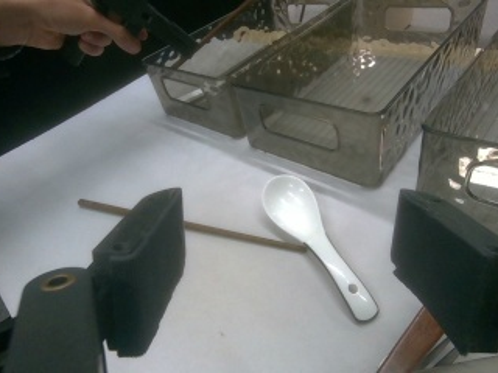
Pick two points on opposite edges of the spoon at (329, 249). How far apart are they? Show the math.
Physical span ≈ 12.7 cm
Endpoints: (271, 181), (376, 304)
Span in the image = sqrt((376 - 271)^2 + (304 - 181)^2) = 162 px
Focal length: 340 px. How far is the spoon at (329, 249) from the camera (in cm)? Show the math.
Distance = focal length * physical span / span in the image = 340 * 12.7 / 162 = 26.7 cm
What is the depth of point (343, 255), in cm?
25.0
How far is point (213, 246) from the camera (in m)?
0.282
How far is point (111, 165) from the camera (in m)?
0.405
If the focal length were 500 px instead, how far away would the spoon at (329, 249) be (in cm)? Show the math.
Distance = focal length * physical span / span in the image = 500 * 12.7 / 162 = 39.2 cm
